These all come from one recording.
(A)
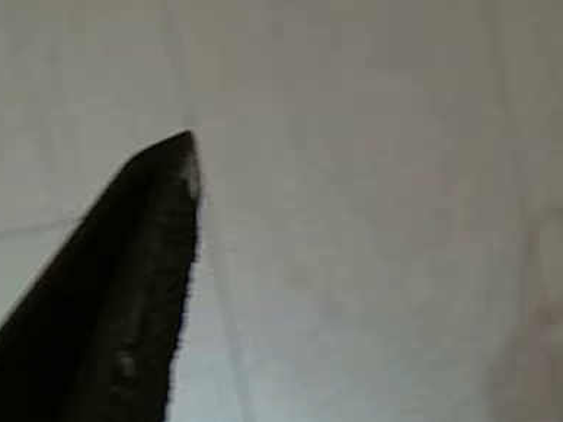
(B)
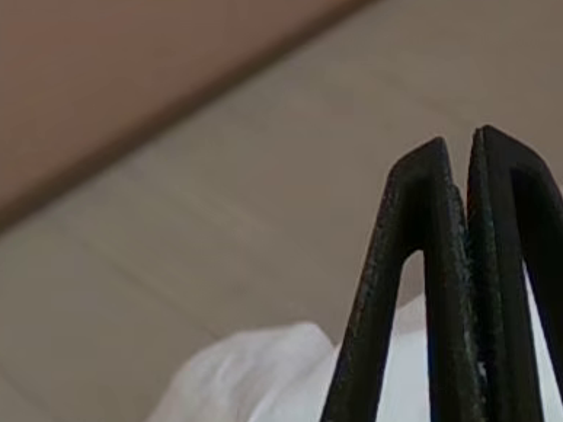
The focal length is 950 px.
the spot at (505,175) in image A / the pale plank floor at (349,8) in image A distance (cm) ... 14.3
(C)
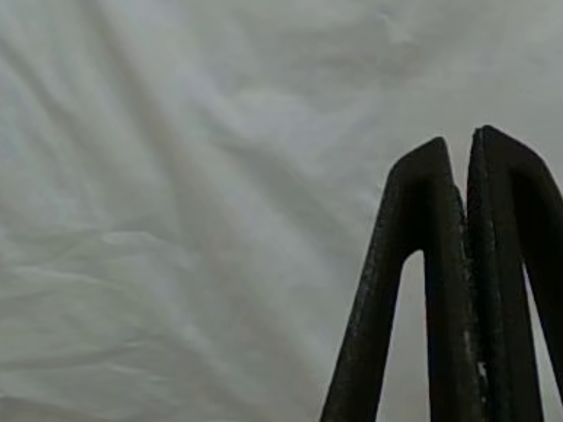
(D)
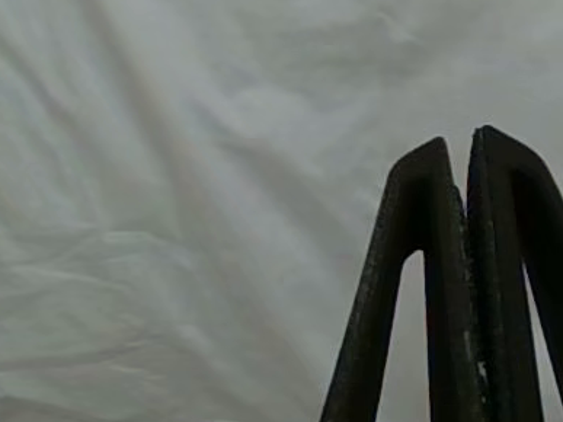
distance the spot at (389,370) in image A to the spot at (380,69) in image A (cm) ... 19.2
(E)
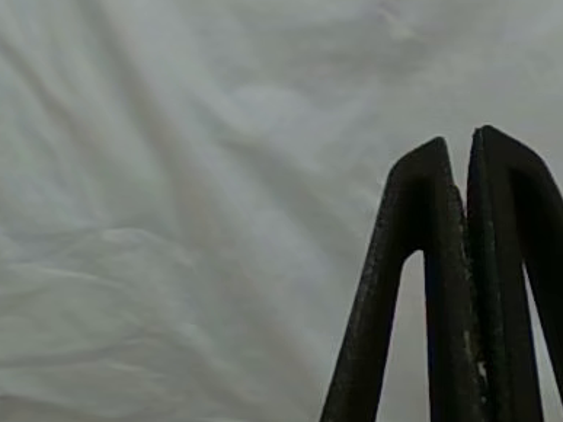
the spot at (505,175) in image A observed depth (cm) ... 58.3
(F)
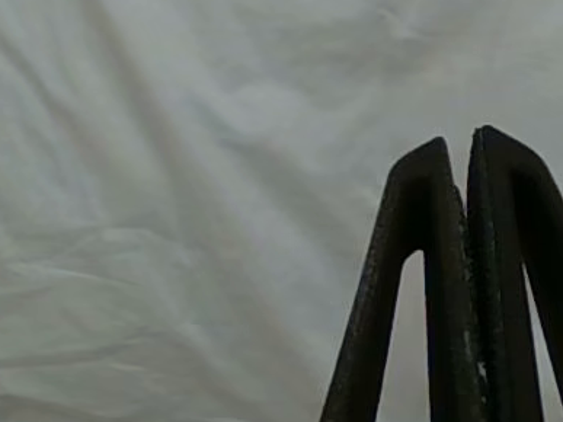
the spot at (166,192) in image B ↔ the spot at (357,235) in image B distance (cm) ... 25.5
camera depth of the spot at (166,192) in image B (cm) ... 125.2
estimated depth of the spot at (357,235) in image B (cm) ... 121.1
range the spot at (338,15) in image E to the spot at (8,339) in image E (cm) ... 26.2
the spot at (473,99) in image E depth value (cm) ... 46.1
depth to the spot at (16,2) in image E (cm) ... 49.7
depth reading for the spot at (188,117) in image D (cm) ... 48.8
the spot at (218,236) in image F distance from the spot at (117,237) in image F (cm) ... 5.6
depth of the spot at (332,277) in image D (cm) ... 50.6
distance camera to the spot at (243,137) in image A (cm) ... 60.4
